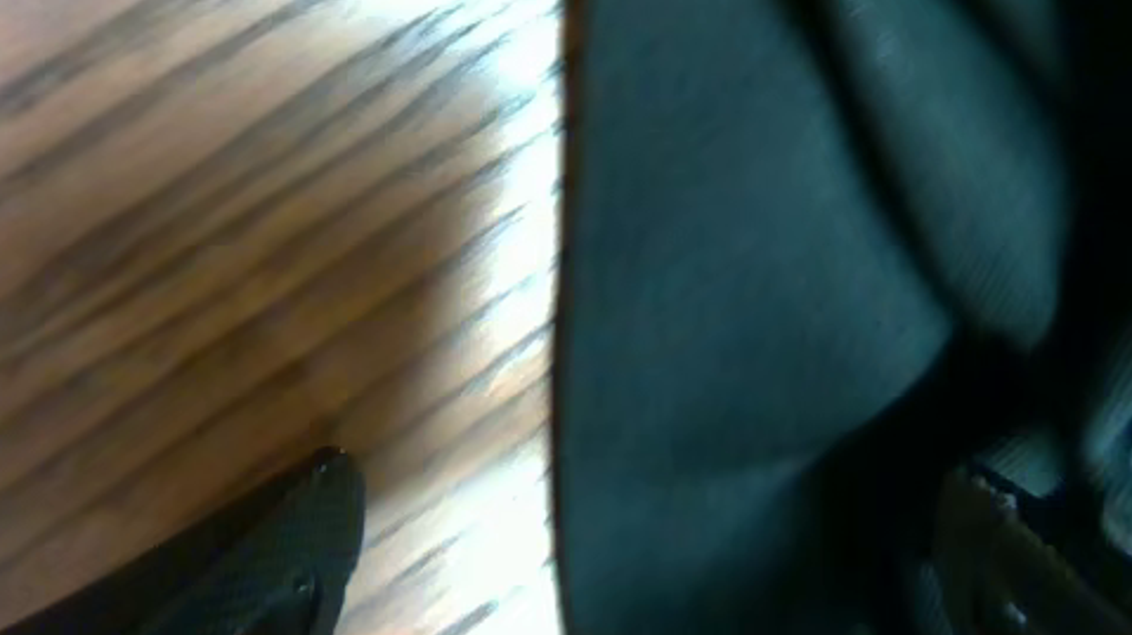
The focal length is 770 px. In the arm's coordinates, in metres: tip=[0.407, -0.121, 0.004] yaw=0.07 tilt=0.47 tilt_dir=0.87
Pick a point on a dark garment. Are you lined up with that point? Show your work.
Dark garment: pixel (989, 133)
Spot straight below the gripper: (618, 453)
Error right in the image ≈ 0.049 m
Error up in the image ≈ 0.045 m
Image right, in the arm's axes = (cos(yaw), sin(yaw)) = (cos(0.07), sin(0.07)) = (0.998, 0.070)
Image up, in the arm's axes = (-sin(yaw), cos(yaw)) = (-0.070, 0.998)
Move = error right × image right + error up × image up = 0.049 × (0.998, 0.070) + 0.045 × (-0.070, 0.998) = (0.046, 0.048) m
Goal = tip + move = (0.407, -0.121) + (0.046, 0.048) = (0.453, -0.073) m
Distance to move = √(0.046² + 0.048²) = 0.066 m
Lined up (within 0.02 m)? 0.066 ≥ 0.02, so no
